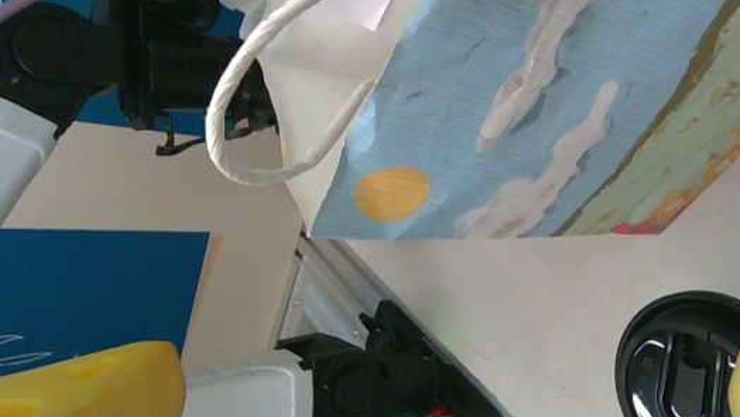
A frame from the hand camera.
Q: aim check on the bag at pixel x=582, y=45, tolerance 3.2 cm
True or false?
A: false
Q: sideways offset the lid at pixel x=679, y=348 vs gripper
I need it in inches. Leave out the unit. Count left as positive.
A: -4
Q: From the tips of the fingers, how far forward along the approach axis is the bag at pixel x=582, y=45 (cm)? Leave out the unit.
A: 13
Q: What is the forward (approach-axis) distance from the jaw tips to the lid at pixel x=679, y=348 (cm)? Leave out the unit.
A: 12
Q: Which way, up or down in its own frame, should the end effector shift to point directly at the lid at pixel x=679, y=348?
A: down
